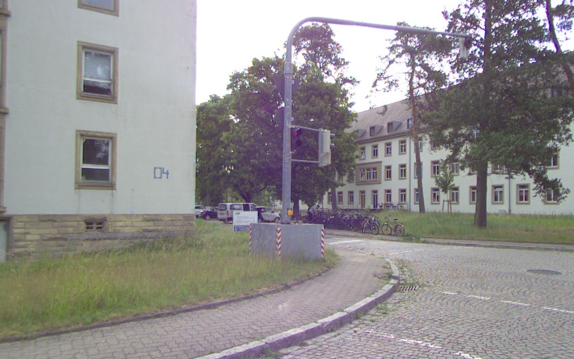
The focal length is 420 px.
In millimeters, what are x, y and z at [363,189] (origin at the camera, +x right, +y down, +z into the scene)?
(12466, 1623, 68843)

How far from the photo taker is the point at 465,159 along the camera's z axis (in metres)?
19.5

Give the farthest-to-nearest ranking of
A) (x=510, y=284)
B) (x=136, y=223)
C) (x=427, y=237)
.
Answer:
(x=427, y=237) → (x=136, y=223) → (x=510, y=284)

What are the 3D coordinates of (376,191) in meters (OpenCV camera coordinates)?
(14.01, 1.83, 66.19)

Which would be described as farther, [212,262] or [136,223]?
[136,223]

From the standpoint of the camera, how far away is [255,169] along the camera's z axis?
31.3m

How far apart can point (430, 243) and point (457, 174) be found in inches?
1590

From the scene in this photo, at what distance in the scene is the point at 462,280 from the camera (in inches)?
356

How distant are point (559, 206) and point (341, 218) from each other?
2838 cm

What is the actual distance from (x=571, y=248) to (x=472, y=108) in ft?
26.5

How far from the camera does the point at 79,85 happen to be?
56.0ft

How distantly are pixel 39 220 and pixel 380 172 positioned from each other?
55.3 metres

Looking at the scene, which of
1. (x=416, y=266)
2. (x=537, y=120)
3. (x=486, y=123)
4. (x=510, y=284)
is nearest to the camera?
(x=510, y=284)

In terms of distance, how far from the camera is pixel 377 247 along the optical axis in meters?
15.7

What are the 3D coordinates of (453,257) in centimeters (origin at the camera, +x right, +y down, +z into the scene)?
(500, 225, 1264)

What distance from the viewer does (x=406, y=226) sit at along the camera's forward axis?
24.1 meters

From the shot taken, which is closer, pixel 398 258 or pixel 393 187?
pixel 398 258

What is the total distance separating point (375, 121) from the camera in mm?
71562

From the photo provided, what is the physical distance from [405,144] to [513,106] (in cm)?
4015

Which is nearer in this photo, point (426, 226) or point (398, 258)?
point (398, 258)

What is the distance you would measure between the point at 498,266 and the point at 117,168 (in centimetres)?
1439

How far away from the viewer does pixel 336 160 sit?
33711mm

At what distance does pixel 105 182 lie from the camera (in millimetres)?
17212
